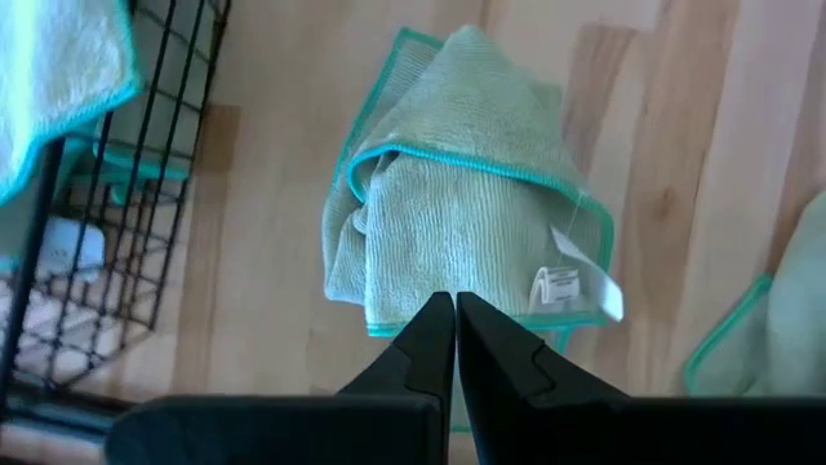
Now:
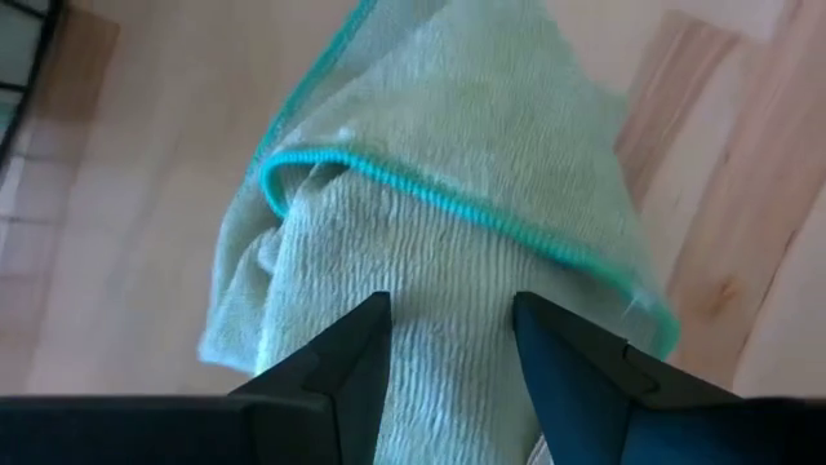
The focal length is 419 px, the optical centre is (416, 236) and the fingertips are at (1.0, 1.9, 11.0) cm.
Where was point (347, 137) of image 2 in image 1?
[394, 136]
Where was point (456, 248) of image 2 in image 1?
[465, 186]
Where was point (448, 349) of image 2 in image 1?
[470, 241]
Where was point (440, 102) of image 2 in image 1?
[441, 109]
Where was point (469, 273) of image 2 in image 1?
[474, 197]
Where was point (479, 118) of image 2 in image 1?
[464, 112]
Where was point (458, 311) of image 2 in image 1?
[473, 219]
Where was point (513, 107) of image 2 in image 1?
[482, 103]
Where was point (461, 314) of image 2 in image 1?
[474, 220]
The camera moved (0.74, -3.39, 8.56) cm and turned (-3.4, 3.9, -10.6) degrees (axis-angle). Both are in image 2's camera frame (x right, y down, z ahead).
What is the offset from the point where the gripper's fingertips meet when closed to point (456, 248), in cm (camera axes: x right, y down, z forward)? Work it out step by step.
In image 1: (465, 186)
Lens distortion: small
Without the rotation = (465, 186) rotated by (3.4, -3.9, 10.6) degrees = (447, 168)
Parallax in y = 168 - 248 = -80 px
Pixels from centre = 168 - 236 = -68 px
Depth = (focal length * move down - pixels from centre * move ahead) / parallax = (419 * (-3.39) - (-68) * 8.56) / (-80) = (-1420.41 - (-582.08)) / (-80) = -838.33 / (-80) = 10.5 cm
Right of the camera = (x - centre x) * depth / focal length = (456 - 416) * 10.5 / 419 = 1.0 cm
Down from the camera = (y - centre y) * depth / focal length = (248 - 236) * 10.5 / 419 = 0.3 cm
Offset = (right, down, depth) - fingertips = (1.0, 0.3, 10.5) - (1.0, 1.9, 11.0) = (0.0, -1.6, -0.5) cm
Would the fingertips close on that exact spot? maybe
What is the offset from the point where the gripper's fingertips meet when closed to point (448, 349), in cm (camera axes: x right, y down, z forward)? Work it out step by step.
In image 1: (470, 241)
Lens distortion: small
Without the rotation = (470, 241) rotated by (3.4, -3.9, 10.6) degrees = (442, 223)
Parallax in y = 223 - 349 = -126 px
Pixels from centre = 223 - 236 = -13 px
Depth = (focal length * move down - pixels from centre * move ahead) / parallax = (419 * (-3.39) - (-13) * 8.56) / (-126) = (-1420.41 - (-111.28)) / (-126) = -1309.13 / (-126) = 10.4 cm
Right of the camera = (x - centre x) * depth / focal length = (448 - 416) * 10.4 / 419 = 0.8 cm
Down from the camera = (y - centre y) * depth / focal length = (349 - 236) * 10.4 / 419 = 2.8 cm
Offset = (right, down, depth) - fingertips = (0.8, 2.8, 10.4) - (1.0, 1.9, 11.0) = (-0.2, 0.9, -0.6) cm
Would the fingertips close on that exact spot? yes
